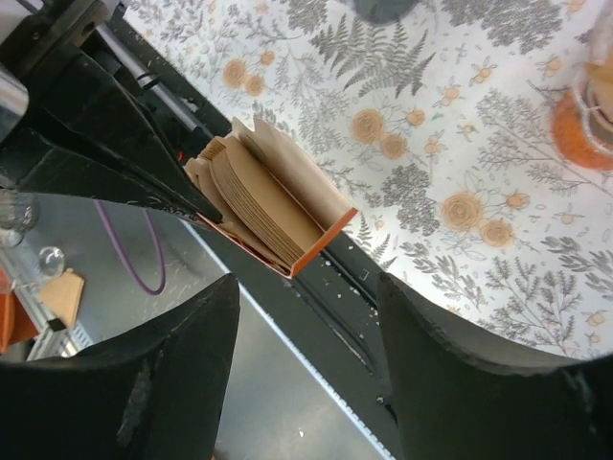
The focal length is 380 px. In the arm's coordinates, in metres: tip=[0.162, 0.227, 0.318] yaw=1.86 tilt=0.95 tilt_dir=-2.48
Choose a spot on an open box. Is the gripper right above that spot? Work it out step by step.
Open box: at (321, 241)
Going straight down, the gripper lands at: (434, 247)
Gap right in the image ~ -0.023 m
Gap up in the image ~ 0.015 m
Image right, in the arm's axes = (cos(yaw), sin(yaw)) = (cos(1.86), sin(1.86)) = (-0.285, 0.958)
Image up, in the arm's axes = (-sin(yaw), cos(yaw)) = (-0.958, -0.285)
Move = gap right * image right + gap up * image up = -0.023 * (-0.285, 0.958) + 0.015 * (-0.958, -0.285) = (-0.008, -0.026) m
Goal = tip + move = (0.162, 0.227) + (-0.008, -0.026) = (0.154, 0.201) m
Length of the move = sqrt((-0.008)**2 + (-0.026)**2) = 0.027 m
Lined up (within 0.02 m)? 0.027 >= 0.02, so no
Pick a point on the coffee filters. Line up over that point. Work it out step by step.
Coffee filters: at (260, 192)
Going straight down, the gripper lands at: (434, 247)
Gap right in the image ~ -0.060 m
Gap up in the image ~ 0.044 m
Image right, in the arm's axes = (cos(yaw), sin(yaw)) = (cos(1.86), sin(1.86)) = (-0.285, 0.958)
Image up, in the arm's axes = (-sin(yaw), cos(yaw)) = (-0.958, -0.285)
Move = gap right * image right + gap up * image up = -0.060 * (-0.285, 0.958) + 0.044 * (-0.958, -0.285) = (-0.025, -0.070) m
Goal = tip + move = (0.162, 0.227) + (-0.025, -0.070) = (0.137, 0.157) m
Length of the move = sqrt((-0.025)**2 + (-0.070)**2) = 0.074 m
Lined up before the move (within 0.02 m)? 0.074 >= 0.02, so no
